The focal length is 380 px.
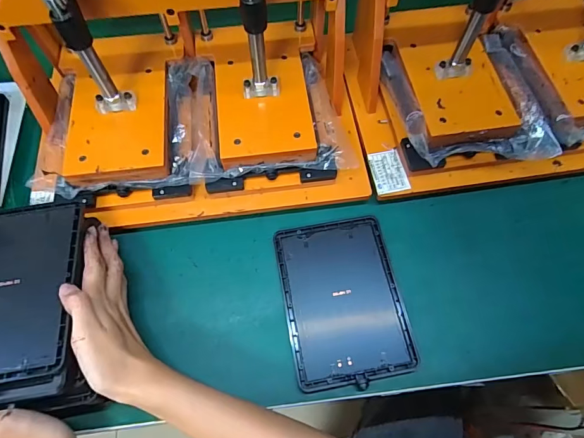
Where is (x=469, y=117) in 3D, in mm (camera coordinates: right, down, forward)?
(195, -112, 419)

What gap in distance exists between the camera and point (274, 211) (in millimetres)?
428

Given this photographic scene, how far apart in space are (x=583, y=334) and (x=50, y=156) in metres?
0.595

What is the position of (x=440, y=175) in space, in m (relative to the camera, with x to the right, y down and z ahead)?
(0.169, -0.049, 0.433)

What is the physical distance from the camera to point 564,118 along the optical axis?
15.51 inches

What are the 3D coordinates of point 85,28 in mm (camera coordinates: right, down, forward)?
(-185, -170, 342)

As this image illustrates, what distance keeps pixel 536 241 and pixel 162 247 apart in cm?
41.7

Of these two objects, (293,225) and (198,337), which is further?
(293,225)

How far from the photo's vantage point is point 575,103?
0.424 m

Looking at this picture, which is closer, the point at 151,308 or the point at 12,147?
the point at 151,308

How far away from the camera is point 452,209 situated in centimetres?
44.6

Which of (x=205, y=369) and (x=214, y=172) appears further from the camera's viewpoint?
(x=214, y=172)

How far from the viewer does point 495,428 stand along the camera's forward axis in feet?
3.163

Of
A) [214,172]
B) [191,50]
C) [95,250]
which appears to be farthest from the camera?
[191,50]

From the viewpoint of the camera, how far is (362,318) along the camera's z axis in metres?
0.386

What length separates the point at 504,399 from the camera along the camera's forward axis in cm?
100.0

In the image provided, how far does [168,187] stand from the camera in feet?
1.341

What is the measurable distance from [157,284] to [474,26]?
1.378 ft

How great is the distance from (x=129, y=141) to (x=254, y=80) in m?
0.148

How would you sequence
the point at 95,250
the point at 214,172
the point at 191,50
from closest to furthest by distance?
the point at 95,250, the point at 214,172, the point at 191,50

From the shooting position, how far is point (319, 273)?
0.405 meters

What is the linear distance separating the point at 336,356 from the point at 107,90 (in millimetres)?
355

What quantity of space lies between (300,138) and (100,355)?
27.1 cm
